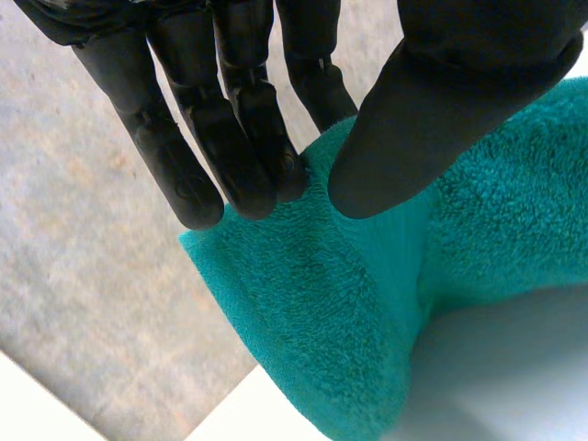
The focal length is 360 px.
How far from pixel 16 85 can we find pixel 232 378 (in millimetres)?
577

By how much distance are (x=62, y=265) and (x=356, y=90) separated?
578 millimetres

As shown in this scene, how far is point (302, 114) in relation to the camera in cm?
63.8

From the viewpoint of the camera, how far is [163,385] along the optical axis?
597mm

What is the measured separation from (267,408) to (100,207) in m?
0.399

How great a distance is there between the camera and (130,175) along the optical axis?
0.579 meters

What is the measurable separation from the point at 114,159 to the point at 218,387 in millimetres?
417

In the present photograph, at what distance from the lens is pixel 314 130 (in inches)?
25.31

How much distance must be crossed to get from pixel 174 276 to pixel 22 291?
0.225m

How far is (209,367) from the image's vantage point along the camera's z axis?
612 mm

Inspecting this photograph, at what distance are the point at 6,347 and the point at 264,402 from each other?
40.3 cm

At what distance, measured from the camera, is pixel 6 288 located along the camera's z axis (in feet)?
1.789

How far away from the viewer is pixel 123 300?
0.581 metres

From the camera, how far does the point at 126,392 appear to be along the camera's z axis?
1.920 feet

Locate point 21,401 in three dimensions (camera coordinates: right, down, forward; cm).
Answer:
(-38.3, 24.9, 50.2)

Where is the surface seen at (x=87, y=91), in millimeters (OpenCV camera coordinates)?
(-326, -209, 564)

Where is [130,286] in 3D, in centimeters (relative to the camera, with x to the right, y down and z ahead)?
(-26.7, 10.2, 58.3)

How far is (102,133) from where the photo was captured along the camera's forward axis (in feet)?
1.867
